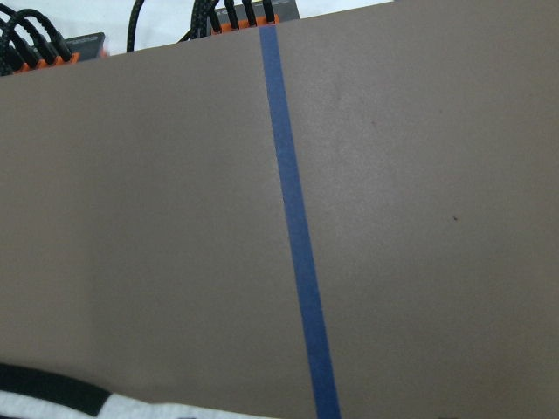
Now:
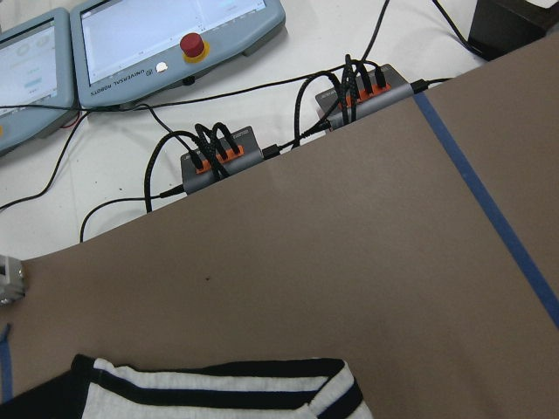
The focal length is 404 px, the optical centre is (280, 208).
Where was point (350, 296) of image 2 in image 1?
[73, 281]
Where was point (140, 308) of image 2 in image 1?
out of view
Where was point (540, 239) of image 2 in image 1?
[342, 264]
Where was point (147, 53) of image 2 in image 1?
out of view
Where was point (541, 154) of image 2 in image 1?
[391, 147]
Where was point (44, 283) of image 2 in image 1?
out of view
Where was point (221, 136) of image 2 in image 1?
[69, 39]
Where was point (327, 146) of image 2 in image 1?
[131, 70]
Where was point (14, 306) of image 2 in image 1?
out of view
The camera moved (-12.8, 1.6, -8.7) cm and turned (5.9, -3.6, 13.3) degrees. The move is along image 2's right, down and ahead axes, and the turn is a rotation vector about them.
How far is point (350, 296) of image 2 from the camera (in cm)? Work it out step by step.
Same point in image 1: (73, 281)
Lens distortion: small
Without the rotation = (73, 281) rotated by (-5.9, 3.6, -13.3) degrees = (125, 365)
Disparity in x = 125 − 350 = -225 px
Pixels from centre = 125 − 280 = -155 px
Depth = (focal length × move right − pixels from centre × move ahead) / disparity = (404 × (-12.8) − (-155) × (-8.7)) / (-225) = (-5171.2 − 1348.5) / (-225) = -6519.7 / (-225) = 29.0 cm
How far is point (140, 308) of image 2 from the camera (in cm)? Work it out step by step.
Same point in image 1: out of view, so can't triangulate
Estimated depth ≈ 32.5 cm
